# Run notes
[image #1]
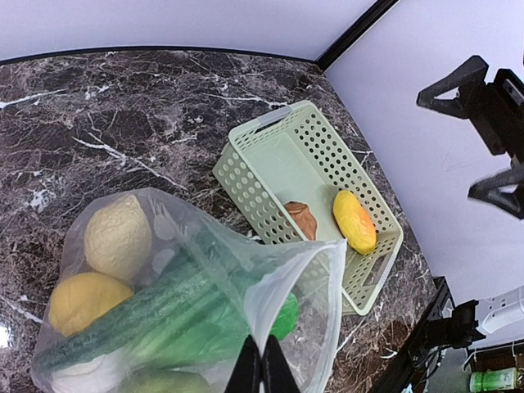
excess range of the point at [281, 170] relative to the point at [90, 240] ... 23.9 centimeters
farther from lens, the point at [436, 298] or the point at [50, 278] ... the point at [436, 298]
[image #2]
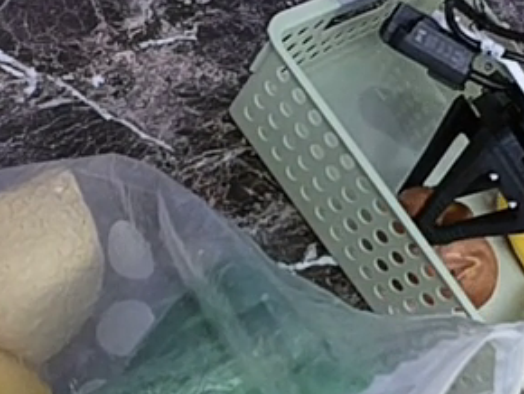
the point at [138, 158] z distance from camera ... 35.2 centimeters
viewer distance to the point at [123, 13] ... 38.9 centimeters
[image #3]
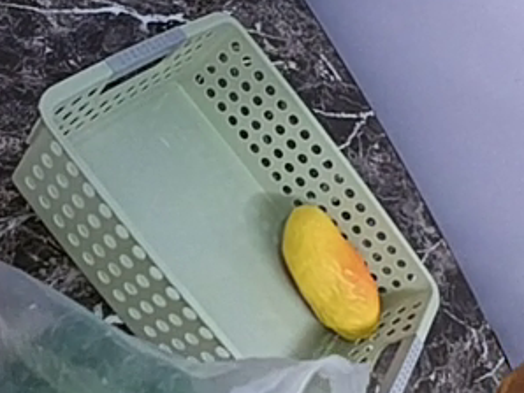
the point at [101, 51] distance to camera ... 47.2 centimeters
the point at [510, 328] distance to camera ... 75.4 centimeters
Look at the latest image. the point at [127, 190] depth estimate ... 42.6 centimeters
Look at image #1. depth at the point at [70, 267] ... 23.6 centimeters
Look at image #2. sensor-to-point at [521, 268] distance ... 45.2 centimeters
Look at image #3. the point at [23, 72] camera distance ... 41.1 centimeters
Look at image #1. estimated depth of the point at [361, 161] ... 62.4 centimeters
